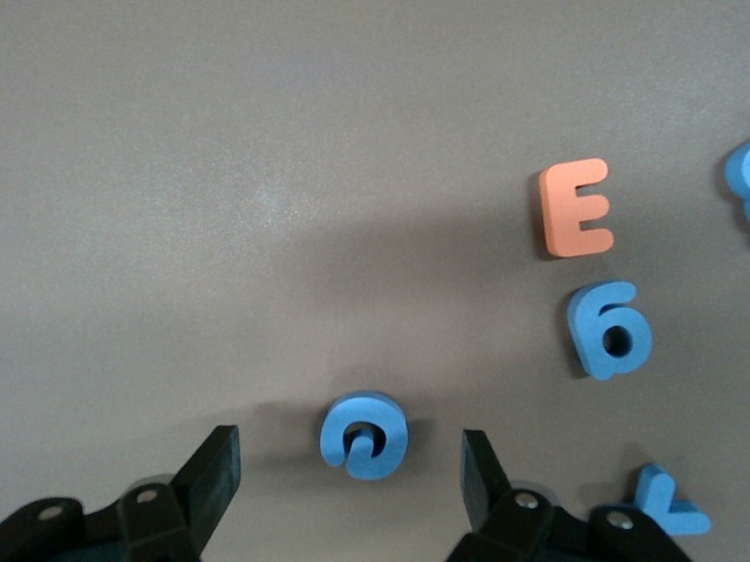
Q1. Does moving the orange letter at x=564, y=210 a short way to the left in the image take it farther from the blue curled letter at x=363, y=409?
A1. no

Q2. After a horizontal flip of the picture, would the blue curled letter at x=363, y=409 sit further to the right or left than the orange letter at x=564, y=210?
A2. right

